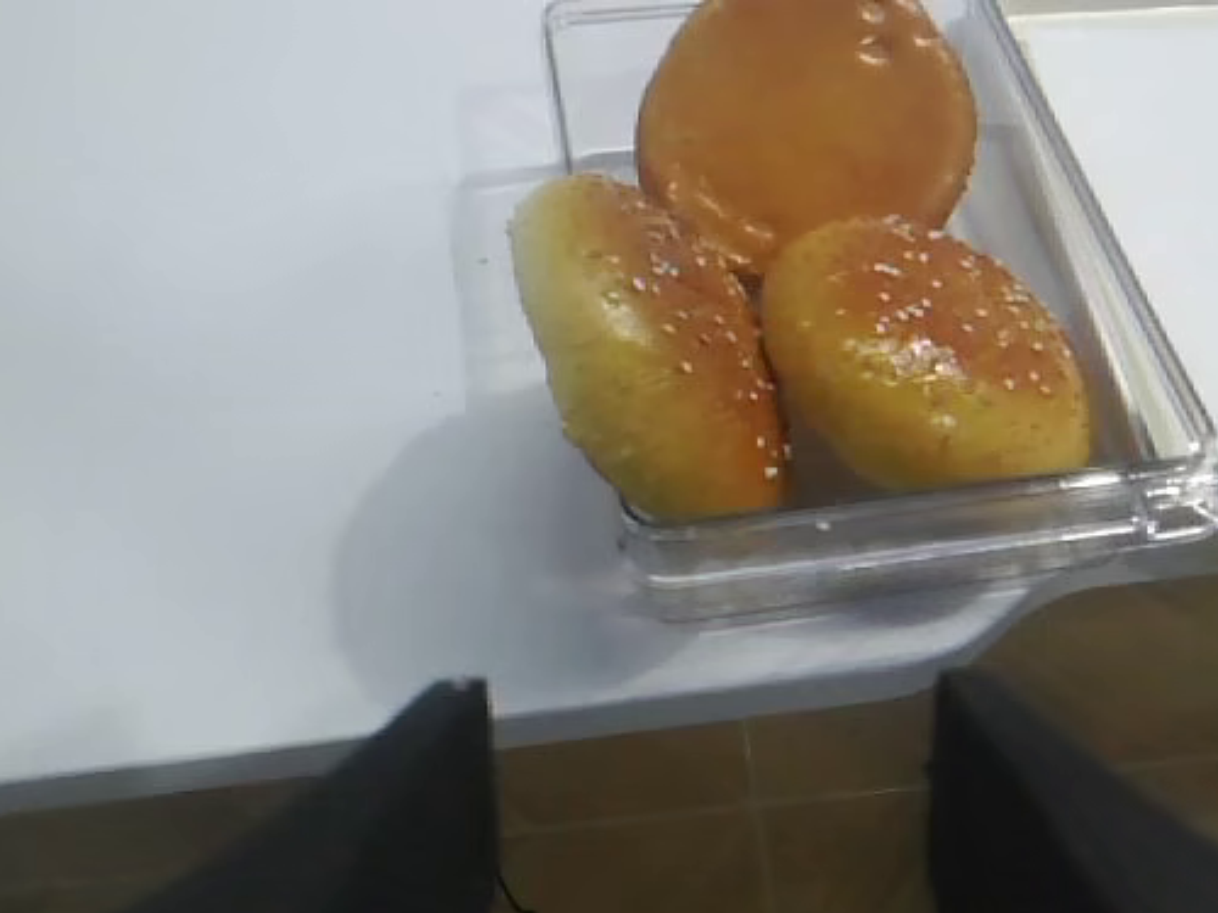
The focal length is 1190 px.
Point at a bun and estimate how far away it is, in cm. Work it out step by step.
Location: (792, 115)
Edge pixels: (637, 137), (975, 137)
Size in pixels = 975 - 637 = 338 px
True size ≈ 9.6 cm
Depth = focal length · true size / size in pixels = 1190 · 9.6 / 338 = 33.8 cm
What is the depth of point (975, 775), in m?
0.10
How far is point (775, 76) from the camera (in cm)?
33.0
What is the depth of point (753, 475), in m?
0.26
